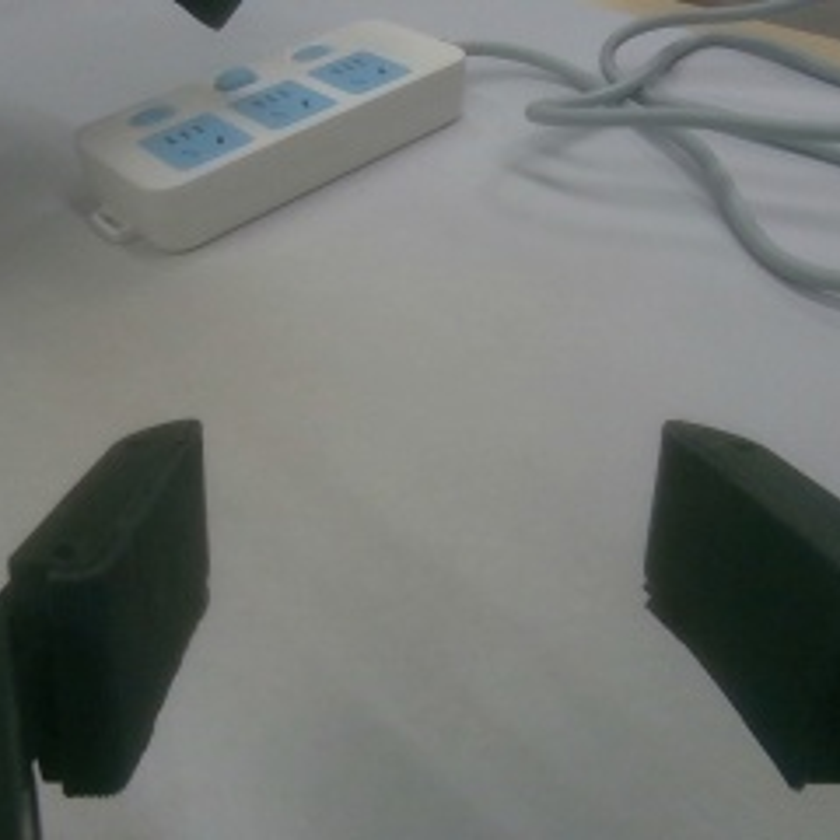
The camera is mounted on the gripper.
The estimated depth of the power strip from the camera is 27.4 centimetres.
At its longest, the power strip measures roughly 16.0 centimetres.
